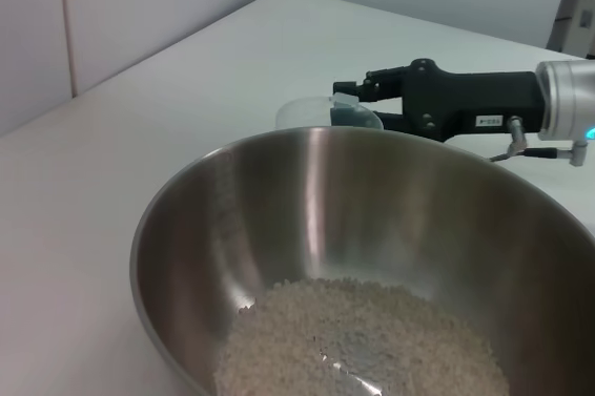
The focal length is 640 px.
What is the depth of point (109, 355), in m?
0.334
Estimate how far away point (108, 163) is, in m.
0.478
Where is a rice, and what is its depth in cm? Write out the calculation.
Pixel: (357, 337)
Endpoints: (228, 338), (480, 338)
Span in pixels = 480 − 228 = 252 px
Actual span ≈ 13.8 cm
Depth = focal length × actual span / span in pixels = 640 × 13.8 / 252 = 35.0 cm
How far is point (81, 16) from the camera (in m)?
0.534
